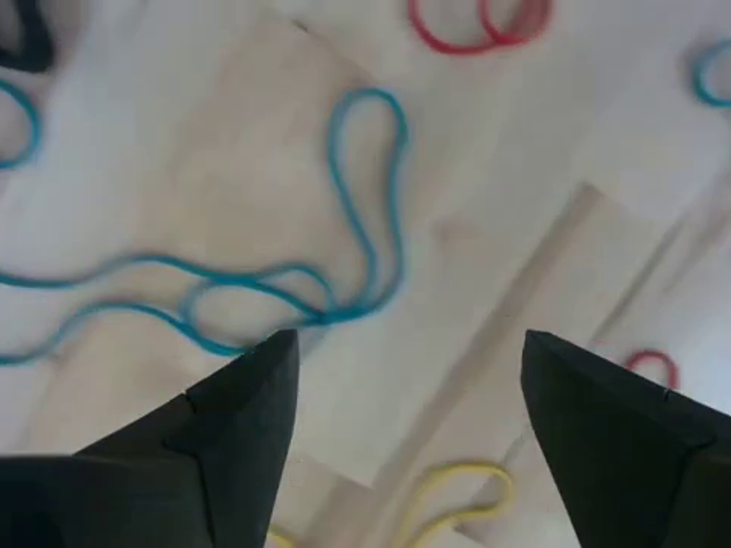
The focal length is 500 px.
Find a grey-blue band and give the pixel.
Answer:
[178, 289]

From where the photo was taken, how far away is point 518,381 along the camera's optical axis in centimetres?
20.5

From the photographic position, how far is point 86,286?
186 mm

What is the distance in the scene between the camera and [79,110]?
0.564 ft

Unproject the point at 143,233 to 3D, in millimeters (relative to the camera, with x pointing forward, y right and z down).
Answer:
(183, -81, -15)

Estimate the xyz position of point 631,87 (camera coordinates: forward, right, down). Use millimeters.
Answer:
(181, 99, -69)

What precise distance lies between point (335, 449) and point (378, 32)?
0.534ft

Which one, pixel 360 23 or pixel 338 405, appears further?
pixel 338 405

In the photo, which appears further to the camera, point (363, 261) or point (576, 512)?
point (363, 261)

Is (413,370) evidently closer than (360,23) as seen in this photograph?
No

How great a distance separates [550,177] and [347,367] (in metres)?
0.108

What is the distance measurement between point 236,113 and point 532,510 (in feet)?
0.682

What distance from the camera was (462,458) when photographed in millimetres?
212

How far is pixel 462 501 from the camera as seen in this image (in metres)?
0.217

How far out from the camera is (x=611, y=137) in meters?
0.184

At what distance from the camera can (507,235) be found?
191 millimetres

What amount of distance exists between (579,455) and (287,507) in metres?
0.163

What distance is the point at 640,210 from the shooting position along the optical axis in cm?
19.2
